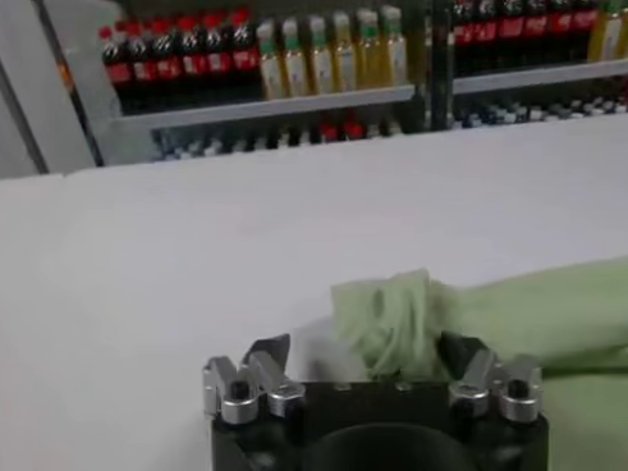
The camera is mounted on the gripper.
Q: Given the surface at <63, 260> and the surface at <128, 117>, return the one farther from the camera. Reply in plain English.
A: My answer is the surface at <128, 117>.
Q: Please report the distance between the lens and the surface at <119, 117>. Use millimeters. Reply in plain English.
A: It's 1251 millimeters away.
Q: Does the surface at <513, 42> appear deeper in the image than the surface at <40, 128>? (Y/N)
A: N
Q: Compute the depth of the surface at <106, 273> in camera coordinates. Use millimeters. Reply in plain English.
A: Maybe 368 millimeters.
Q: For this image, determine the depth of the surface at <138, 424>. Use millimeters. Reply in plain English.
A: Estimated at 228 millimeters.
